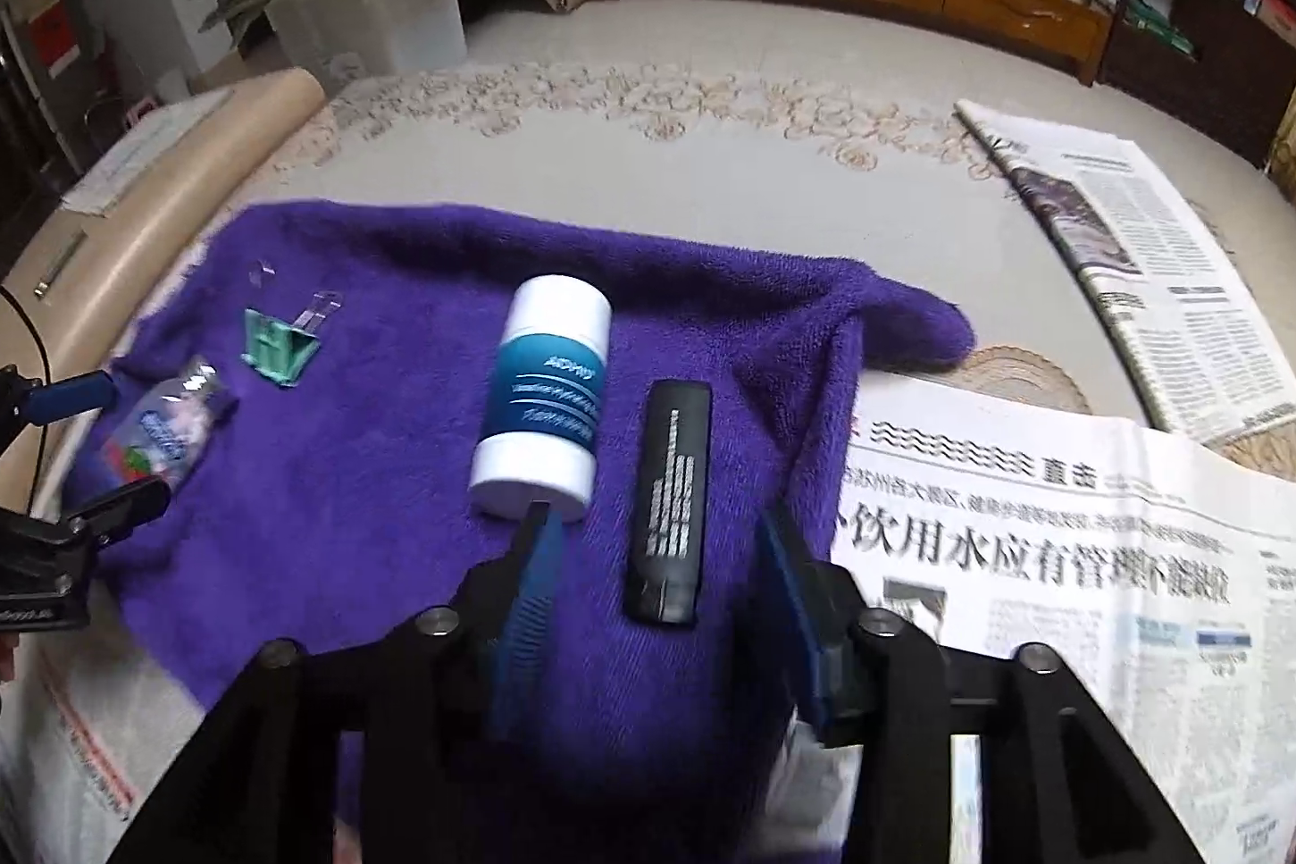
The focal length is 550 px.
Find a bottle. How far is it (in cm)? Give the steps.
Location: (546, 386)
Endpoints: (489, 389), (600, 409)
Size in the image = sqrt((600 - 489)^2 + (409 - 389)^2) = 113 px
True size: about 3.4 cm
Depth = focal length * true size / size in the image = 550 * 3.4 / 113 = 16.5 cm
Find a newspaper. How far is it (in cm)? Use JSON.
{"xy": [1076, 193], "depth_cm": 25.5}
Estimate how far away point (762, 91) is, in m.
0.330
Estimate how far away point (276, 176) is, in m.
0.342
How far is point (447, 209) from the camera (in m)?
0.215
